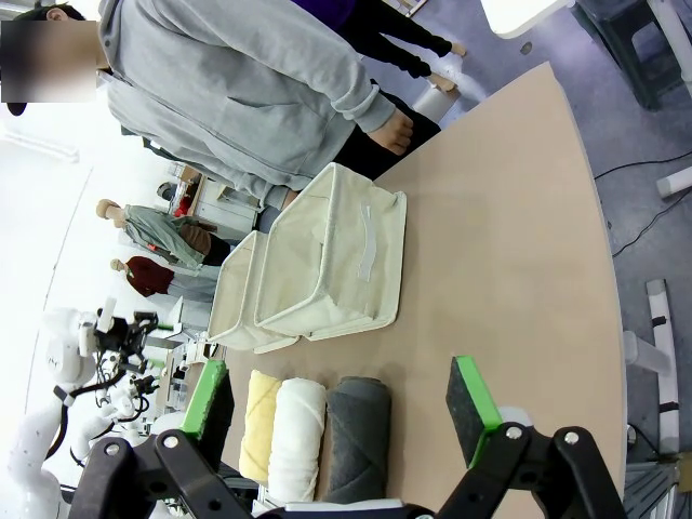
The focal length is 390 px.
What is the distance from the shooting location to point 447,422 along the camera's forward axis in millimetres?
417

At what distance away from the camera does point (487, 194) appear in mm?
465

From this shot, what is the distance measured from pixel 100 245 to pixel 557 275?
602.2cm

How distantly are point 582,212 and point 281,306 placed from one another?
559mm

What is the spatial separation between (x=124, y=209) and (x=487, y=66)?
102.85 inches

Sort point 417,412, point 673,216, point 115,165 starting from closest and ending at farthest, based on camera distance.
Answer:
point 417,412
point 673,216
point 115,165

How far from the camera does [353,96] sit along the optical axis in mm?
555

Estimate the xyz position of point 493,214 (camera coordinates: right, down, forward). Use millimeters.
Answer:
(176, -64, 448)

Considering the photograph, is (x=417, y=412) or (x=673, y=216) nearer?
(x=417, y=412)

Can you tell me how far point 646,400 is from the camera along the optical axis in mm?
792

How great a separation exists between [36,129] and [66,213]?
153.8 cm

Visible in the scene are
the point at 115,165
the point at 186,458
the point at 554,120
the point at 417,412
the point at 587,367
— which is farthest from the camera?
the point at 115,165

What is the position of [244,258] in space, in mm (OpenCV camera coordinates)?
(-250, -21, 937)

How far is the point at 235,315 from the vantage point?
1003mm

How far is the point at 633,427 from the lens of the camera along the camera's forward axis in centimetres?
80.6

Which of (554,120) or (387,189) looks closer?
(554,120)

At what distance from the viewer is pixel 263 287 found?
29.19 inches

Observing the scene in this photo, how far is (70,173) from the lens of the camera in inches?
192.89

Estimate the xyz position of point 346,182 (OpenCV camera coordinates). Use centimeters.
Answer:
(-0.1, -12.5, 56.5)

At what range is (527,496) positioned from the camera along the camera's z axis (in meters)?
0.296

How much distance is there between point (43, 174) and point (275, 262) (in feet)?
19.661

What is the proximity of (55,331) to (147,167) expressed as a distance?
239.47 inches
